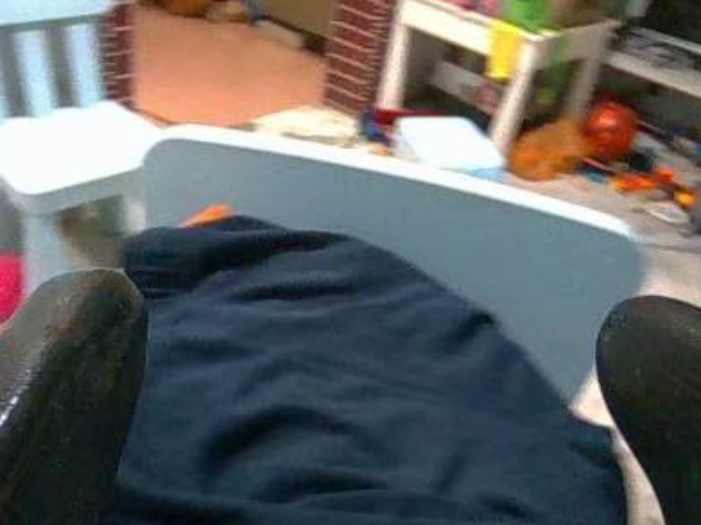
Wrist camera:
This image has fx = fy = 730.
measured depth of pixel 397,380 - 0.39 meters
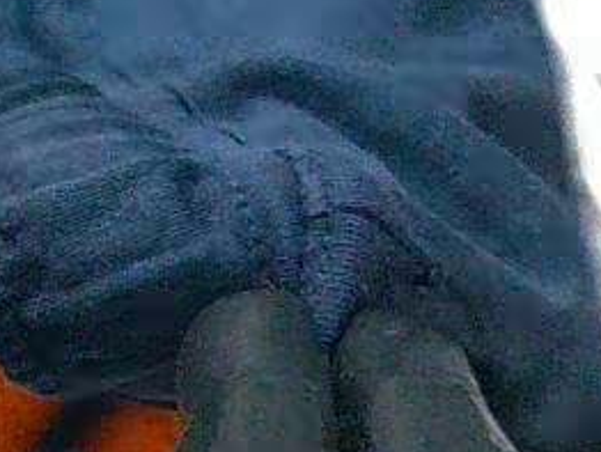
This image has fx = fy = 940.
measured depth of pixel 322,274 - 0.09 meters
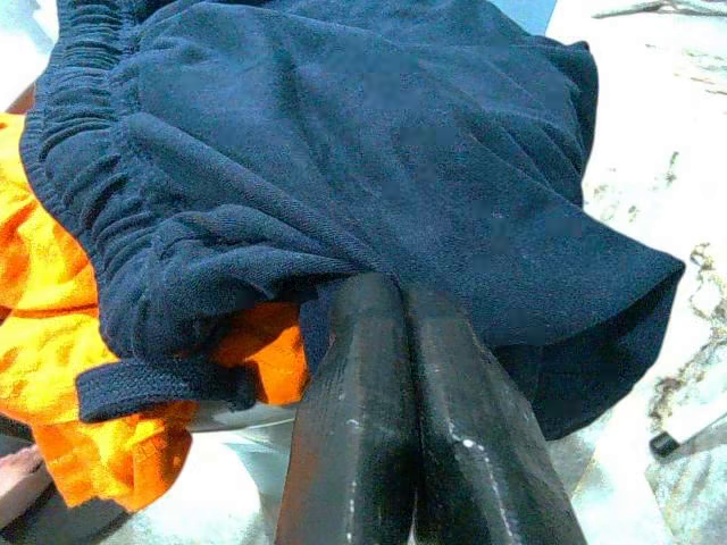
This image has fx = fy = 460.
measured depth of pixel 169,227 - 0.10 meters
